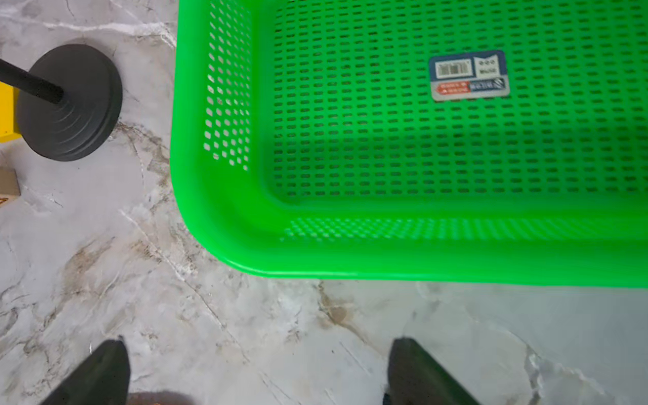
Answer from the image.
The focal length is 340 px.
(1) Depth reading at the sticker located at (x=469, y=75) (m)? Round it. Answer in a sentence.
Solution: Its depth is about 0.29 m.
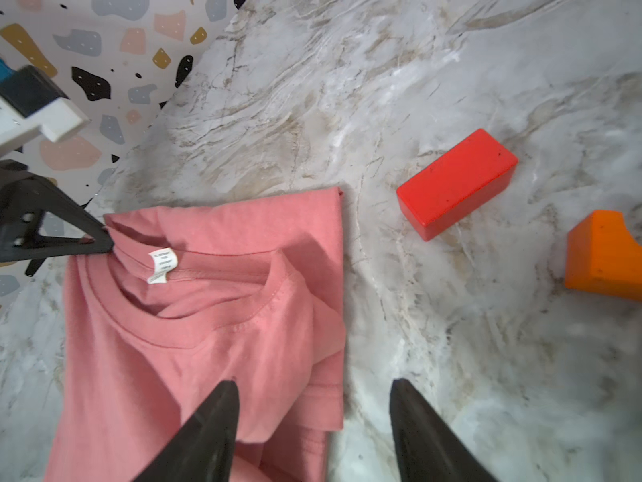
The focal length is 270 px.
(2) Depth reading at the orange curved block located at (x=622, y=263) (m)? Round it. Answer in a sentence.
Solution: Its depth is about 0.12 m.
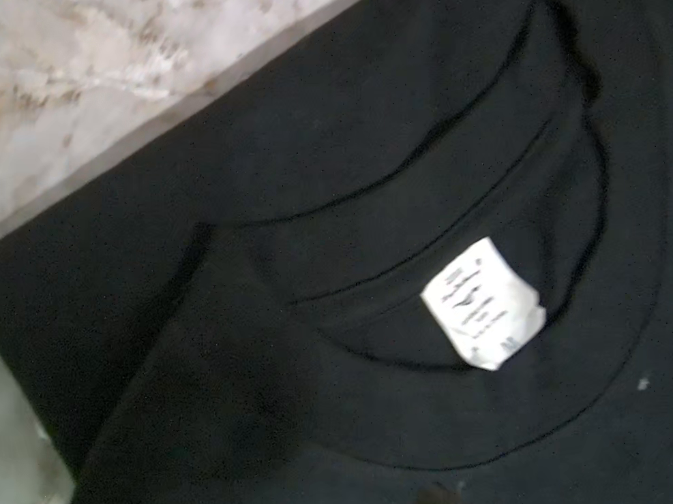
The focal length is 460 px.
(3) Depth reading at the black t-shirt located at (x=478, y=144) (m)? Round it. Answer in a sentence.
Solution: Its depth is about 0.16 m.
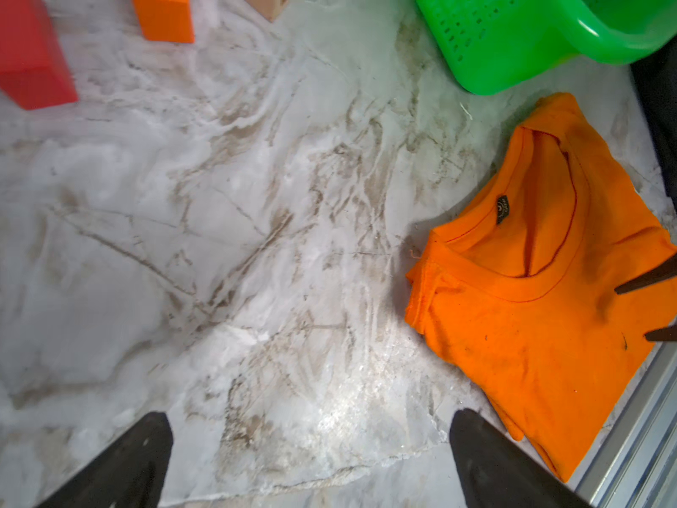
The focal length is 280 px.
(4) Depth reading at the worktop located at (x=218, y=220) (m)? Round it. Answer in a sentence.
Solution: Its depth is about 0.18 m.
